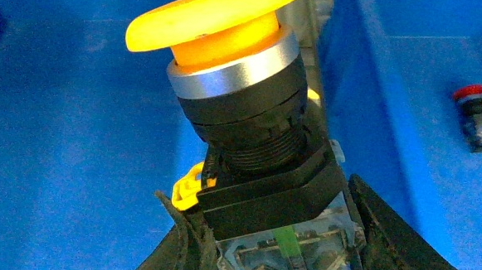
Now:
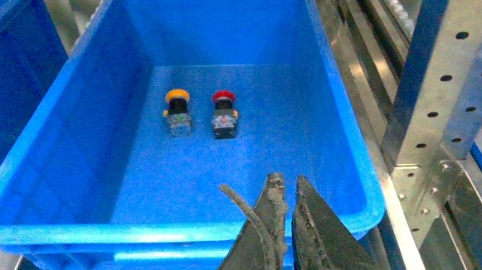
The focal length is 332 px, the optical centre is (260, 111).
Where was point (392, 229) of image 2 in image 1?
out of view
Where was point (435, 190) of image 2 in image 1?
out of view
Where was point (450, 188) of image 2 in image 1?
out of view
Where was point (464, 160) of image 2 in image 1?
out of view
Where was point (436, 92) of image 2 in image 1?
out of view
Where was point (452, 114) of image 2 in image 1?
out of view
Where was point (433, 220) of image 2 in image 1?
out of view
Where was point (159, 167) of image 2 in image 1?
hidden
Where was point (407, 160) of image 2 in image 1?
out of view
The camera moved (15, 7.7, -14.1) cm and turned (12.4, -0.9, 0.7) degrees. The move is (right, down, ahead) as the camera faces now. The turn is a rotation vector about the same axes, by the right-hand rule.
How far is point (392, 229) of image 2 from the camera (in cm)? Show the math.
In image 1: out of view, so can't triangulate
Estimated depth ≈ 38.0 cm
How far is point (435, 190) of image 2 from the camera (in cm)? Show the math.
In image 1: out of view, so can't triangulate
Estimated depth ≈ 46.4 cm
